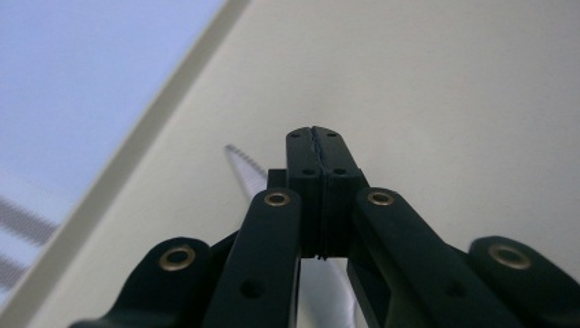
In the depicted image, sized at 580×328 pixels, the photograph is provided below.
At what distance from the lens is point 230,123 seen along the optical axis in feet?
0.561

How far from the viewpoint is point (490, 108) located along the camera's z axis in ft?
0.543

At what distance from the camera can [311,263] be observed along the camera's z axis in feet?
0.425

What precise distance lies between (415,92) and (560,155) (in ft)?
0.258

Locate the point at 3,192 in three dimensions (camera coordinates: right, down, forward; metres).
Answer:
(-0.160, 0.015, 0.164)

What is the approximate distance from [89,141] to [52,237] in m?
0.061

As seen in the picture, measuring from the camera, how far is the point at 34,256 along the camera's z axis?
0.487 ft

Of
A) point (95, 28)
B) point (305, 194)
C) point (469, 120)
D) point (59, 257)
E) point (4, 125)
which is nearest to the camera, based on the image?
point (305, 194)

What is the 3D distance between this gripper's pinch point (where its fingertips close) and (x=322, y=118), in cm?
6.5

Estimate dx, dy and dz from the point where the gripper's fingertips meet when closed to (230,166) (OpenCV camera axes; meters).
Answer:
(-0.042, -0.001, 0.049)

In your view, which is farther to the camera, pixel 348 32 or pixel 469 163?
pixel 348 32

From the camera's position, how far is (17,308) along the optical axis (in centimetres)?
12.9

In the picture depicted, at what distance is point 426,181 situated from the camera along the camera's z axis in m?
0.150

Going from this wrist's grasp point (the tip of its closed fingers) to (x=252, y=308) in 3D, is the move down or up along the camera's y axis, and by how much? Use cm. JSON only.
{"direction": "down", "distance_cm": 2.1}

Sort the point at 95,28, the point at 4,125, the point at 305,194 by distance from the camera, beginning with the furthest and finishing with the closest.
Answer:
the point at 95,28 → the point at 4,125 → the point at 305,194

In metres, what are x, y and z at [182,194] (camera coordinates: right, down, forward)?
(-0.056, 0.016, 0.155)

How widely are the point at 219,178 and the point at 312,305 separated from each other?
77mm

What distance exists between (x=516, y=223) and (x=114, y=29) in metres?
0.276

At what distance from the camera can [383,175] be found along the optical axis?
15.3 cm

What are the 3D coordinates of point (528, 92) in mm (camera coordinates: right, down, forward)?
(136, -41, 168)

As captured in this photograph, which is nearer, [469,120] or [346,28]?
[469,120]

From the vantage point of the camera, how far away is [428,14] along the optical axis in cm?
19.8

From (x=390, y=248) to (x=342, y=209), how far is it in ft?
0.077

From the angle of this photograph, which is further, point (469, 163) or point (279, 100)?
point (279, 100)

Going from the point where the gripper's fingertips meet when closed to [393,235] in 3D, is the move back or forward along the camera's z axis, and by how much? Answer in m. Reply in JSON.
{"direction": "back", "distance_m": 0.048}

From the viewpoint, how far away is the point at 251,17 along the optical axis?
0.675 feet

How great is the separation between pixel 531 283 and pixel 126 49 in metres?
0.240
